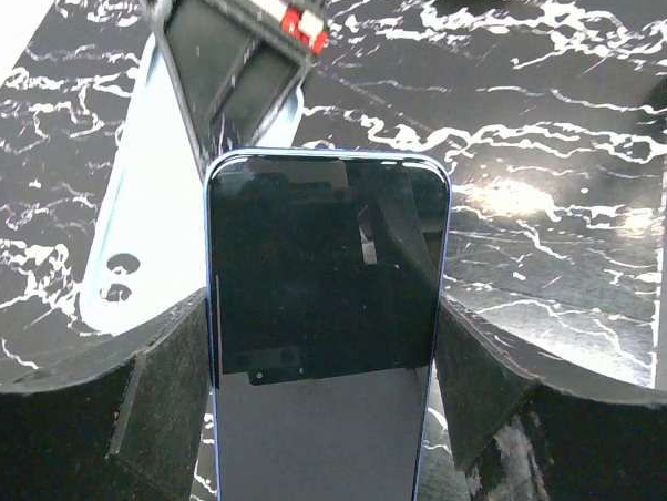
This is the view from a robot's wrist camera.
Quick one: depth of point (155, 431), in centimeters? 9.2 cm
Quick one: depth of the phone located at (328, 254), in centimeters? 12.8 cm
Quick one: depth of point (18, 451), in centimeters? 5.6 cm
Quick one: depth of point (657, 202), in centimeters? 31.6 cm
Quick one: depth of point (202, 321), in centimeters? 12.3 cm
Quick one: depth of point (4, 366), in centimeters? 38.0 cm
